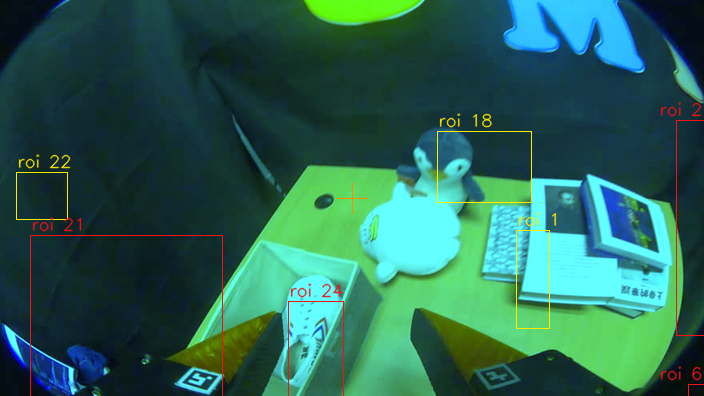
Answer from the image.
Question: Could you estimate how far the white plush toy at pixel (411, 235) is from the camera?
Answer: 41.8 centimetres

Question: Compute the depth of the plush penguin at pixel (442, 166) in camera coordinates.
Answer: 41.1 centimetres

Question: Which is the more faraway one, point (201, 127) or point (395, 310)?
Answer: point (201, 127)

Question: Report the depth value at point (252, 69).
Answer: 67.8 centimetres

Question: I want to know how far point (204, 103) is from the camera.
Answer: 80.8 centimetres

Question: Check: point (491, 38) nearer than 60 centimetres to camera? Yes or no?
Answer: yes

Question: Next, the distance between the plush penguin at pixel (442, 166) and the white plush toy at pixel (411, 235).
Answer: 13.9 centimetres

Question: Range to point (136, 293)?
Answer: 64.7 centimetres

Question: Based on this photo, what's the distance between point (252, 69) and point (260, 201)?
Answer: 64.4 centimetres

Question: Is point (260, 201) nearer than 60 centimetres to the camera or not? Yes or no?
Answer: no

